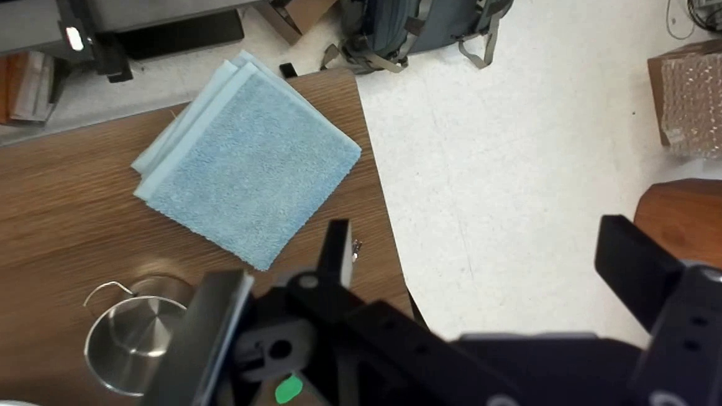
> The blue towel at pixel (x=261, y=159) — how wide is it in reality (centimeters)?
14.8
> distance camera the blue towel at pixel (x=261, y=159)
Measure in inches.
18.5
